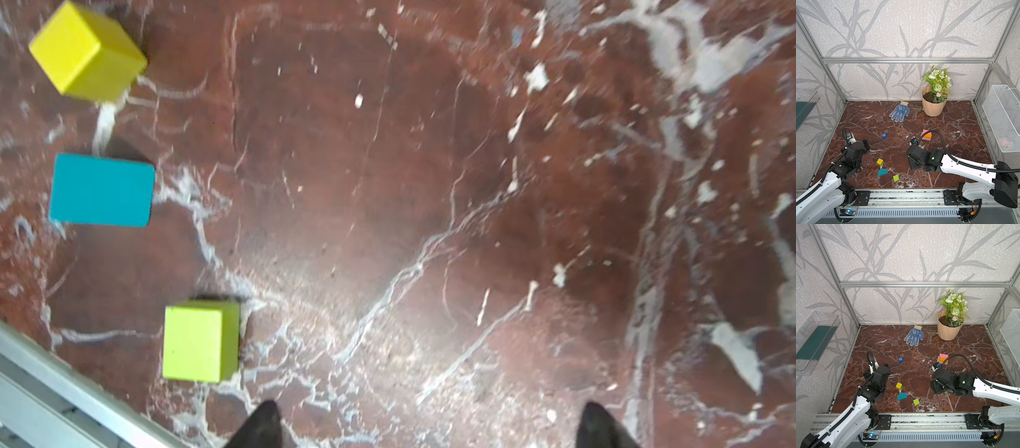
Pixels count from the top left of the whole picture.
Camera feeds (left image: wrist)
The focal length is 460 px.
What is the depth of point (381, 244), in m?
0.214
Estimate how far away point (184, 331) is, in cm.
21.2
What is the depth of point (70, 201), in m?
0.218
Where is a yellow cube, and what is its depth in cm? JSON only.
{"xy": [88, 53], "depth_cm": 21.4}
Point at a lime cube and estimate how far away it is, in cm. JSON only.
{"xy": [202, 341], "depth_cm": 21.0}
